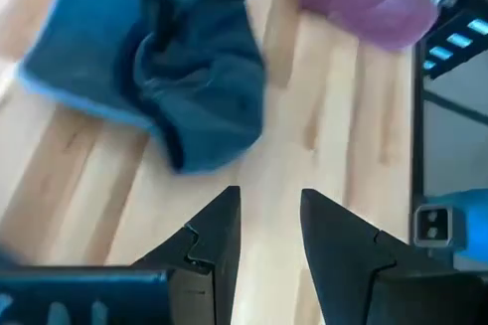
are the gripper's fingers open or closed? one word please open
How far does the hand need to go straight ahead to be even with the point at pixel <197, 85>? About 21.0 centimeters.
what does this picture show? it's a gripper's view of a wooden surface with a rumpled dark blue-teal cloth item and a pinkish-purple thing on it.
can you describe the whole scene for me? a dark gripper with two fingers is pointed at a light wooden surface made of strips. there's a crumpled dark blue-teal cloth item at the upper left and something pinkish-purple near the top edge. on the right, past the edge of the wood, there's a grey area with some black and blue parts.
Check whether the end effector's approach axis comes within 3.4 centimeters of the point at pixel <197, 85>. True or false? False.
